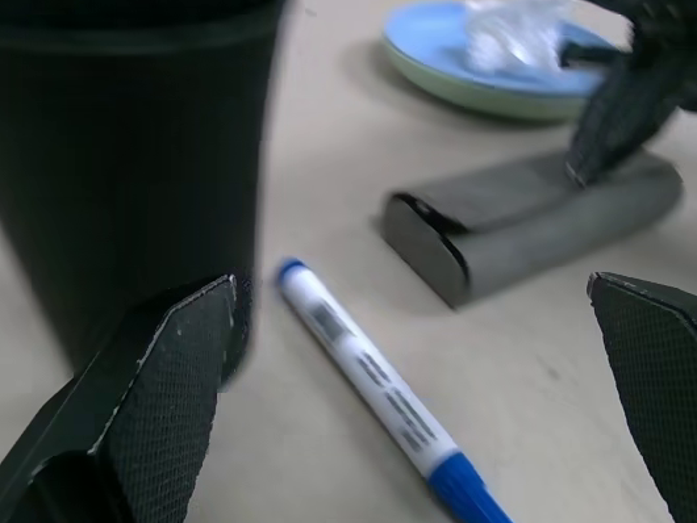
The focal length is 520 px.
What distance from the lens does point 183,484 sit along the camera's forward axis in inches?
2.99

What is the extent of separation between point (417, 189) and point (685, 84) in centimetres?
12.0

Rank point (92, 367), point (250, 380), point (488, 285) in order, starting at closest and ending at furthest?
point (92, 367) < point (250, 380) < point (488, 285)

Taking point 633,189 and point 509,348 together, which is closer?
point 509,348

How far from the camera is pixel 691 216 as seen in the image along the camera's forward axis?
0.919 feet

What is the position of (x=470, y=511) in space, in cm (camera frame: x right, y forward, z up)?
(3.2, 13.6, -6.6)

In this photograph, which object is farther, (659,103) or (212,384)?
(659,103)

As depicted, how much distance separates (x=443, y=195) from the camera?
0.22 metres

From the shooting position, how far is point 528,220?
217 mm

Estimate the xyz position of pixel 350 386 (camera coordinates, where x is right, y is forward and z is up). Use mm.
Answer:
(1, 173, -42)

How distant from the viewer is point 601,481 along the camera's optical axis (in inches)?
6.04

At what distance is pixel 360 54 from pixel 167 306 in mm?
385

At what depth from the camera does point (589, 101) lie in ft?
0.73

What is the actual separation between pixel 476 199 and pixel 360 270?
0.06m

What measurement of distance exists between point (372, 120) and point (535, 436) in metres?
0.23

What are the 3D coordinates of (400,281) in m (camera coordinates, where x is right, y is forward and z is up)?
(0.022, 0.218, -0.009)

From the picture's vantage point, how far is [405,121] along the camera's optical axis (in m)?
0.33

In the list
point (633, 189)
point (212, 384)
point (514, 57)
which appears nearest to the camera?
point (212, 384)

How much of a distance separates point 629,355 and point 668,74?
17.5 centimetres

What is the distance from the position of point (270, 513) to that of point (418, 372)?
68mm

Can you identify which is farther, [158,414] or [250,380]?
[250,380]

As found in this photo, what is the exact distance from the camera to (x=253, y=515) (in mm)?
138

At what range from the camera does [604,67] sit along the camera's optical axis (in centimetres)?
24.9
